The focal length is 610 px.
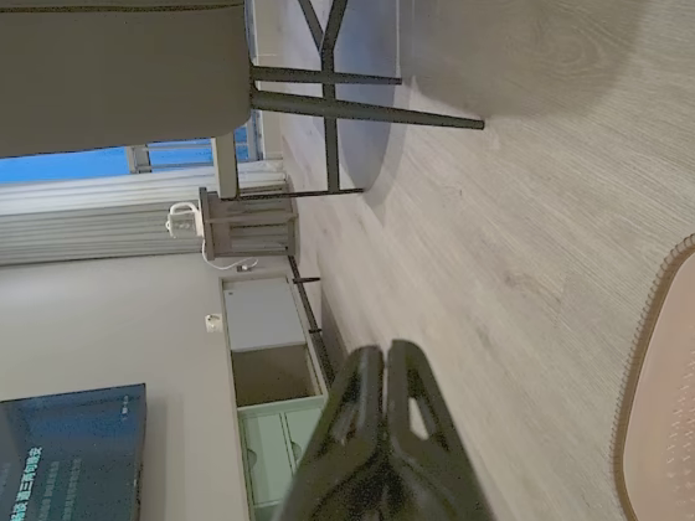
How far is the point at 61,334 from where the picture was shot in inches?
130.50

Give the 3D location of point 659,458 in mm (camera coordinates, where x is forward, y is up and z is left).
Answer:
(531, -176, -278)

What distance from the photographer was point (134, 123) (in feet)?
3.131

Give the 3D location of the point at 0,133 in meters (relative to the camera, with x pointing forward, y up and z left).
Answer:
(0.881, 0.179, 0.485)

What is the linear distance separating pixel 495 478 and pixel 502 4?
2.858 ft

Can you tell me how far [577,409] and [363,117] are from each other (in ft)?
1.961

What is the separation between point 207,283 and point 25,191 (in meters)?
1.220

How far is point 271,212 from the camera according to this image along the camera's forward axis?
3.600 metres

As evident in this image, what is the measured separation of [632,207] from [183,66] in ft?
2.182

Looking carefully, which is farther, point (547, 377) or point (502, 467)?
point (502, 467)

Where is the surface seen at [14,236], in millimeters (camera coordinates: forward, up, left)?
(3814, 148, 2015)

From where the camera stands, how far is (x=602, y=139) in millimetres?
751

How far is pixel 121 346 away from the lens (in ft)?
10.593

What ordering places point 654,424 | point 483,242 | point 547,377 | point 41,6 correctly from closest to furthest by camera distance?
point 654,424
point 41,6
point 547,377
point 483,242

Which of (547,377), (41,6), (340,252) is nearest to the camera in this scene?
(41,6)

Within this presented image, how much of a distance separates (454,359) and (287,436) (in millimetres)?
941

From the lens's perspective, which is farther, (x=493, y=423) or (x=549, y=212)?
(x=493, y=423)

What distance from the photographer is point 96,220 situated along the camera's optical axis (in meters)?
3.829

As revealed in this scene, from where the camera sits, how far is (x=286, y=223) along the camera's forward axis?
3.719 metres

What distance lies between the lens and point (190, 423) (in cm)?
273.8

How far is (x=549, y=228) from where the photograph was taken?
0.904 metres

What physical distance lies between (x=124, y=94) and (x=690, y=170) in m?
0.761
